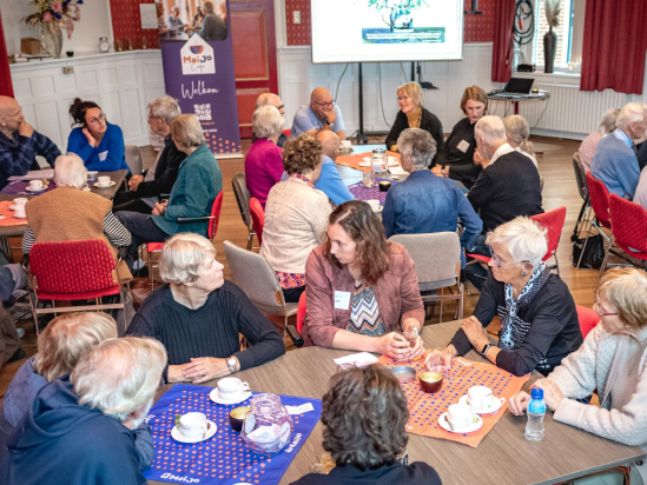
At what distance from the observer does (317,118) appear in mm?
6971

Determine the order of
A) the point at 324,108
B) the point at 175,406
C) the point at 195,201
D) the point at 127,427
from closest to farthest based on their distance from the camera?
1. the point at 127,427
2. the point at 175,406
3. the point at 195,201
4. the point at 324,108

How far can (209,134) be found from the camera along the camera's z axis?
9.93 metres

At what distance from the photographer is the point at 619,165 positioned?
5.59 metres

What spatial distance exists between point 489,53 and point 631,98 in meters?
2.37

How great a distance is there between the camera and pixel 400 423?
1769 mm

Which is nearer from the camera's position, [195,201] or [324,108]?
[195,201]

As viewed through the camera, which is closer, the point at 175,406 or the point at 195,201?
the point at 175,406

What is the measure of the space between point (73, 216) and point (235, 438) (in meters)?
2.50

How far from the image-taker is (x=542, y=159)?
31.9 ft

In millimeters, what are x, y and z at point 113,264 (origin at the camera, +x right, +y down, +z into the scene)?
(-1222, 131, 4408)

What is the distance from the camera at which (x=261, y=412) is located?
95.2 inches

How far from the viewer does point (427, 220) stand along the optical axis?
14.7ft

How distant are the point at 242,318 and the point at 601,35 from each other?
8541 mm

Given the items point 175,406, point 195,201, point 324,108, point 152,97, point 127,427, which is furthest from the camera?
point 152,97

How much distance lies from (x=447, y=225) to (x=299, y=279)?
1021mm

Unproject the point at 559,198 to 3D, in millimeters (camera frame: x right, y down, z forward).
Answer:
(2586, -487, 7973)

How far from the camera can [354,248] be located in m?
3.14

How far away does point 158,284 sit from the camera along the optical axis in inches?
214

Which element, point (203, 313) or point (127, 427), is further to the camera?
point (203, 313)

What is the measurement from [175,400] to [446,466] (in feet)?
3.36

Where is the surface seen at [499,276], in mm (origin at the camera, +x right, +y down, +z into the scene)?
(719, 137, 2976)

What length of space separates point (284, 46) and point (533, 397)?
9212 mm
